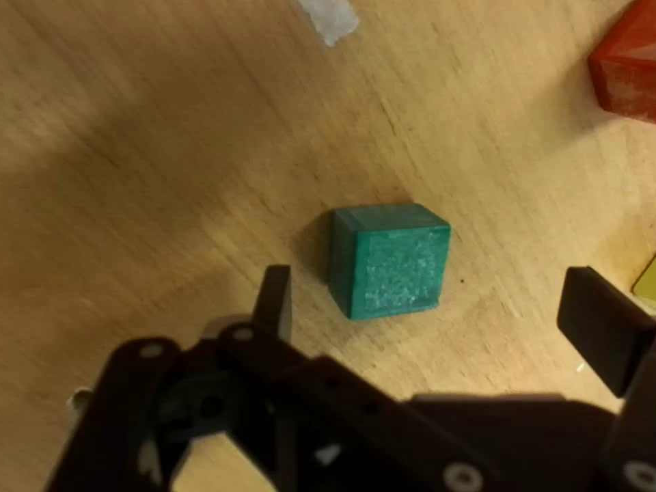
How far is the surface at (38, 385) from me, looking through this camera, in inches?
It's 6.5 in away.

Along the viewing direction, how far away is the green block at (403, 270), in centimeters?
Estimated at 16.4 cm.

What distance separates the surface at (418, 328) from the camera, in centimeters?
Approximately 20.6 cm.

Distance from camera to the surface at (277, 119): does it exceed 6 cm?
yes

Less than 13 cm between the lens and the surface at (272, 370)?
yes

